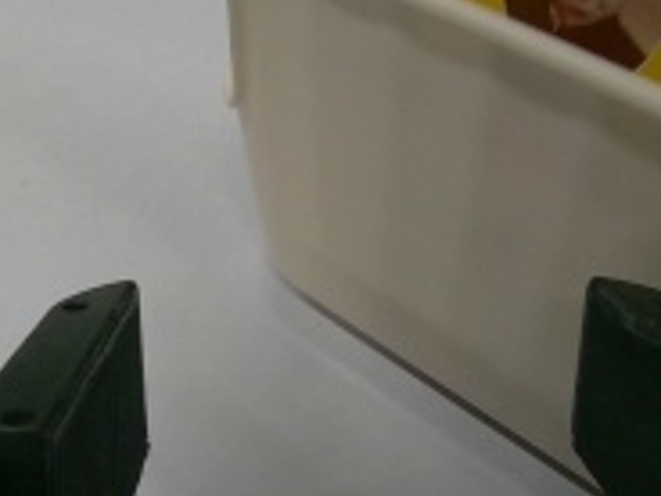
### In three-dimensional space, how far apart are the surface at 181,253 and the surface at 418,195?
Approx. 86 mm.

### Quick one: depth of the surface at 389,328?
Approx. 157 mm.

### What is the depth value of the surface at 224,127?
Approx. 225 mm.

